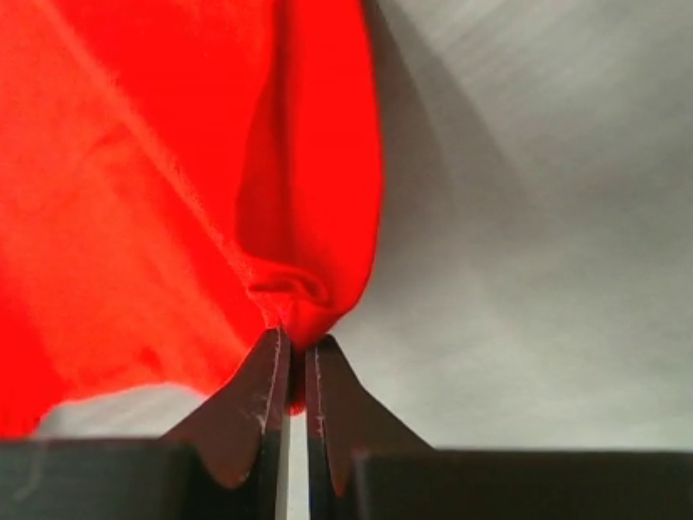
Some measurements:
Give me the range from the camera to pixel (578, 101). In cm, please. Pixel (578, 101) sits about 15.7 centimeters away.
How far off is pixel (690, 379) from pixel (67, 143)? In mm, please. roughly 263 millimeters
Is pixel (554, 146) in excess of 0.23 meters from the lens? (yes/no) No
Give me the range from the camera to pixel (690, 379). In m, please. It's 0.158 meters away.
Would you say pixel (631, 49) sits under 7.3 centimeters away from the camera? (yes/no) No
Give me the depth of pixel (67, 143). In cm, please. Looks like 29.5 centimeters.
